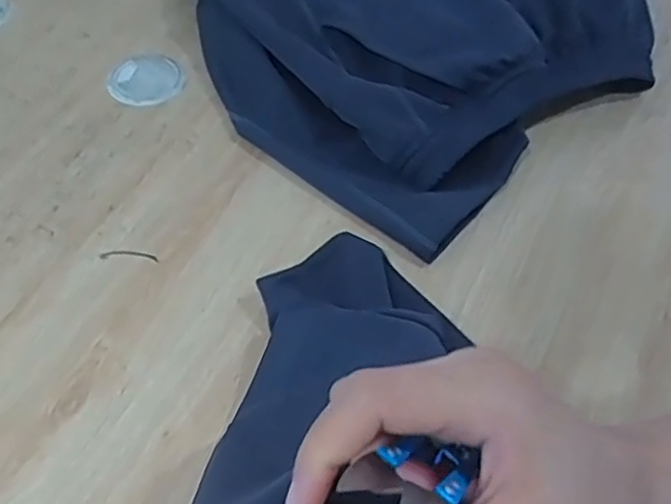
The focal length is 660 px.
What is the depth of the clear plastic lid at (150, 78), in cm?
58.4
